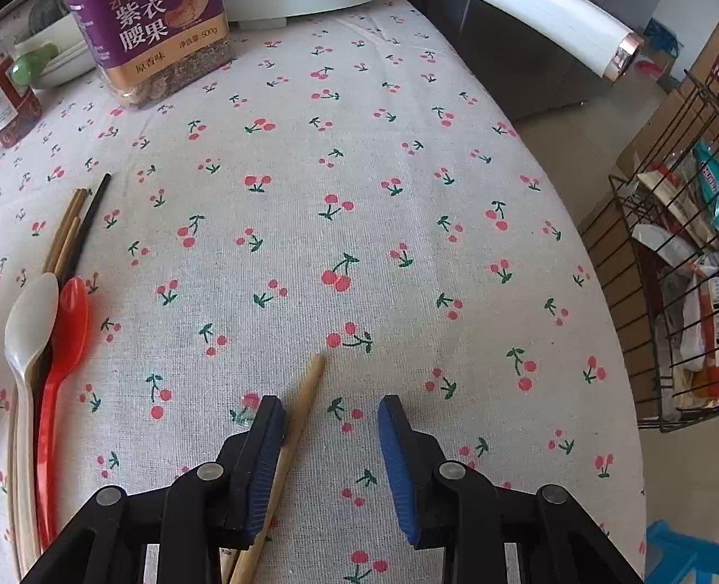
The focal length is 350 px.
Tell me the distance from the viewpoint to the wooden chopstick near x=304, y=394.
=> 123 mm from the camera.
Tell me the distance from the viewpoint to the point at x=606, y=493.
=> 109 mm from the camera.
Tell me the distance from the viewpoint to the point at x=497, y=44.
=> 372 mm from the camera.
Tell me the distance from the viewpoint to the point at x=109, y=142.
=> 170 mm from the camera.
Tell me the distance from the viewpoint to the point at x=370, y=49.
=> 218 mm from the camera.
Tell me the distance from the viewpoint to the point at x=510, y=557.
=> 99 mm from the camera.
